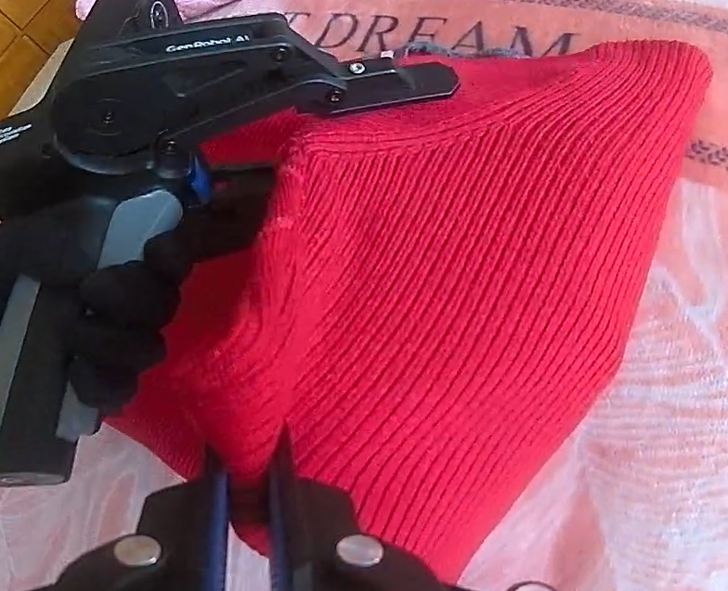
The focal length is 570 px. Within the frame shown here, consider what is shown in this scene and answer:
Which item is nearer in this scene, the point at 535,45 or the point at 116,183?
the point at 116,183

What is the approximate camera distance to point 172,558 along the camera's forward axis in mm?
77

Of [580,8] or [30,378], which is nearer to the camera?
[30,378]

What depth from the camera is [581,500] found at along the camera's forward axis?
0.196 m

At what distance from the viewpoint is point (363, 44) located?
38.8 cm

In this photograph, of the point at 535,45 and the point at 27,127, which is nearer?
the point at 27,127

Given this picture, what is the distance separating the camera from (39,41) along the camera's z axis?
1408 mm

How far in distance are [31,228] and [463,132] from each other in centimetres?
16.2

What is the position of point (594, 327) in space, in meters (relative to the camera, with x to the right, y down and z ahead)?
(0.077, 0.010, 0.177)

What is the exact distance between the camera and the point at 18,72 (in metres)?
1.386

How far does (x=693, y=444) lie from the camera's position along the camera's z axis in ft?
0.613

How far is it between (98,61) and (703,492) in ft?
0.861

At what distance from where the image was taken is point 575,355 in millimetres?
176

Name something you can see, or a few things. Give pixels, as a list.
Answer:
- red knit sweater (458,290)

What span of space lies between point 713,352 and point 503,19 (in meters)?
0.250

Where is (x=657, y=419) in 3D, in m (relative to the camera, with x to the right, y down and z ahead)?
(0.117, 0.046, 0.197)

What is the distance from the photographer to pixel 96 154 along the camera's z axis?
172 mm

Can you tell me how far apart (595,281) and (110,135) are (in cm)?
16.8
